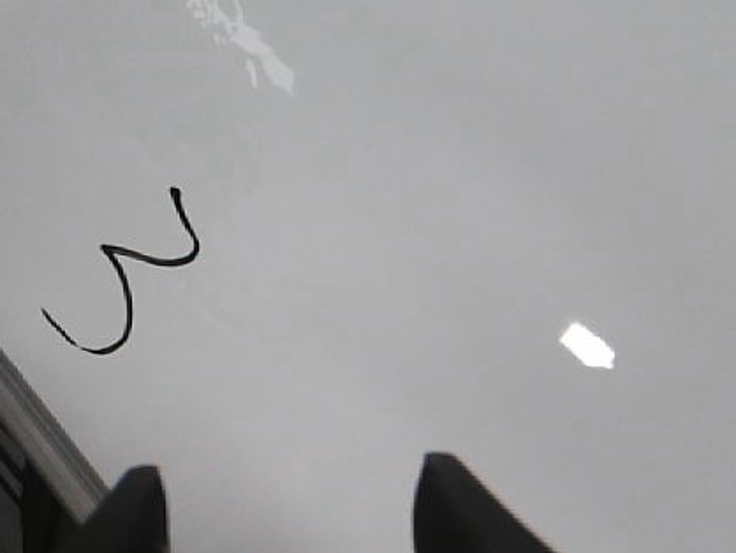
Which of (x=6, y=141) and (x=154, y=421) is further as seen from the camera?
(x=6, y=141)

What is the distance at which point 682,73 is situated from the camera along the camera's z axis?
26.1 centimetres

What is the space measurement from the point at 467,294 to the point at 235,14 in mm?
143

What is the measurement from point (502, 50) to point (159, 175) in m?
0.145

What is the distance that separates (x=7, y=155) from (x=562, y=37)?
241 millimetres

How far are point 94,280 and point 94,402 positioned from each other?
0.051 m

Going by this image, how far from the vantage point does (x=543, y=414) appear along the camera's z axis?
0.279 m

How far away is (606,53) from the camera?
269 mm

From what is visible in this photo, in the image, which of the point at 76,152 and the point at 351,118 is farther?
the point at 76,152

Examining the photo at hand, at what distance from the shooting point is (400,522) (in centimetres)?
30.0

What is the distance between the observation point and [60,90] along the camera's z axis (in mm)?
363

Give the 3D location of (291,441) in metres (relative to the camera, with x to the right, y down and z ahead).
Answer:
(-0.028, 0.061, 0.317)

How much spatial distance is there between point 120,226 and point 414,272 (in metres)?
0.131

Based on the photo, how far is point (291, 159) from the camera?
0.318 meters

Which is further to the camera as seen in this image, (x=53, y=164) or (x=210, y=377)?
(x=53, y=164)

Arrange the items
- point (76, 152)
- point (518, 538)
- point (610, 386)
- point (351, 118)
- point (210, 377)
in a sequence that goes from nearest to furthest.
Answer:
point (518, 538), point (610, 386), point (351, 118), point (210, 377), point (76, 152)

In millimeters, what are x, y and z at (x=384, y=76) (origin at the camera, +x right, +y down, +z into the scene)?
(6, -69, 299)

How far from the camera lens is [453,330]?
0.290 metres

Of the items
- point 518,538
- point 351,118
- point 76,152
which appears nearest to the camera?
point 518,538

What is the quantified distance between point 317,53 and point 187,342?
0.121 metres

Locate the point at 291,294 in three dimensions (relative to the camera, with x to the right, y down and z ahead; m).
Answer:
(-0.028, 0.007, 0.318)

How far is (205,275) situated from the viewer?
1.096ft

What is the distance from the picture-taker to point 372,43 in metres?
0.302
